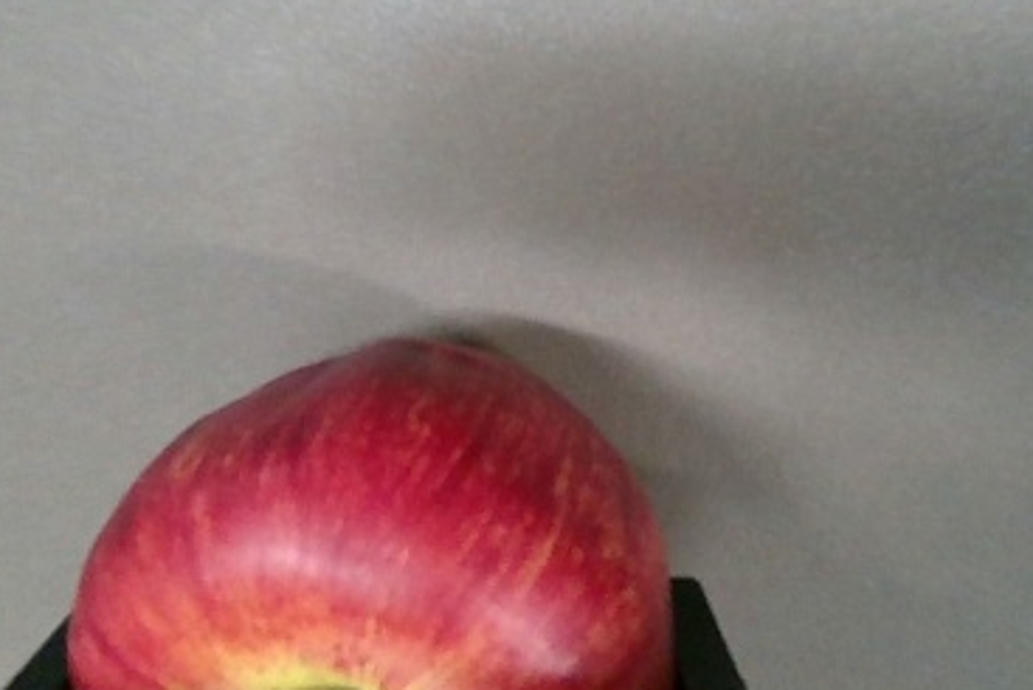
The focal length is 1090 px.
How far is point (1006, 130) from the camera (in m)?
0.148
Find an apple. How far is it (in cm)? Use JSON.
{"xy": [372, 668], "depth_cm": 10.7}
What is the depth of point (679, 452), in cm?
16.4
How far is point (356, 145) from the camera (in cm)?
16.5
